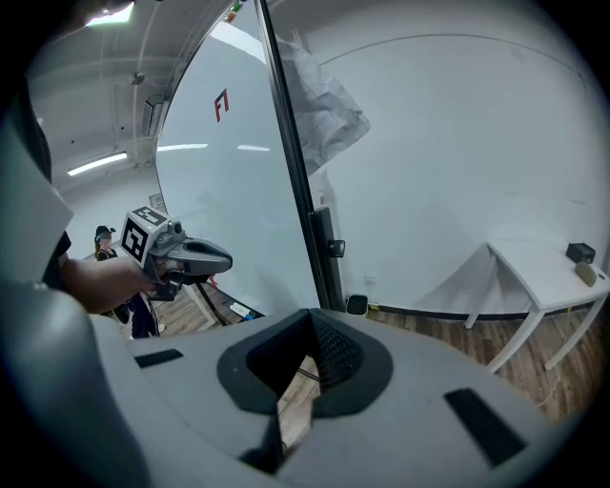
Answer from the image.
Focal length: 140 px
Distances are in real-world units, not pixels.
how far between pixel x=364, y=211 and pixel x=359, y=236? approx. 207 mm
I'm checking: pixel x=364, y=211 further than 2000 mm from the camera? no
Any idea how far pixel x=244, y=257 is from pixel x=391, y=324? approx. 1344 mm
